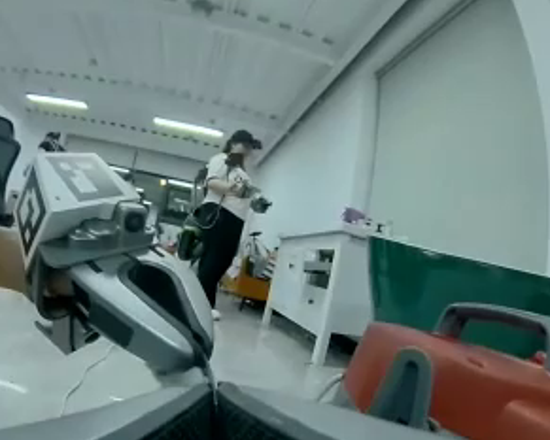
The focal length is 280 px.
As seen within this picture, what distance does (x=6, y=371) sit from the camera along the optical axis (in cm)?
52.2

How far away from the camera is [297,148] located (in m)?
4.11

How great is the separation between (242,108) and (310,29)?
203.2 cm

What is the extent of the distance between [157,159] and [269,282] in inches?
128.96

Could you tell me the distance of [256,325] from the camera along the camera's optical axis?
2161mm

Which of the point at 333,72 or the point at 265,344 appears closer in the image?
the point at 265,344

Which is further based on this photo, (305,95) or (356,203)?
(305,95)

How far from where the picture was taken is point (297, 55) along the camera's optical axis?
3.15 meters

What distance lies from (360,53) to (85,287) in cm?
339.5

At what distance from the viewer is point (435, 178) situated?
6.058ft

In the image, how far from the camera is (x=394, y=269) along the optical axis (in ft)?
2.58

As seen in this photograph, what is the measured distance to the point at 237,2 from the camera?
8.017 feet

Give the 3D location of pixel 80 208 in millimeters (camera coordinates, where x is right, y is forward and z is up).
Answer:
(-132, 167, 10)

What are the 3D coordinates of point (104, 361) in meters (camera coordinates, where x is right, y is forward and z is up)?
(-0.597, 0.829, -0.509)

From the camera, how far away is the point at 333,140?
3.05 m

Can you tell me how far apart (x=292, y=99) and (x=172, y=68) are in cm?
173.6

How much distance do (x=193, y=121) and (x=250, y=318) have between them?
3.41 metres

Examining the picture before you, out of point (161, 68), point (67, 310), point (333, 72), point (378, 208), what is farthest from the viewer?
point (161, 68)

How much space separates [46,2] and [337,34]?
10.438ft

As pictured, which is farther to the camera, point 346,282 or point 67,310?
point 346,282

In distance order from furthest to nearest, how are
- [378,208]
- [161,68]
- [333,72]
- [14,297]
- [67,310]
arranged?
[161,68]
[333,72]
[378,208]
[14,297]
[67,310]

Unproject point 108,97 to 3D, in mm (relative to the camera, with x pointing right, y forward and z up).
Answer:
(-2620, 4002, 2083)

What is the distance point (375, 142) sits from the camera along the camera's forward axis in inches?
102.86
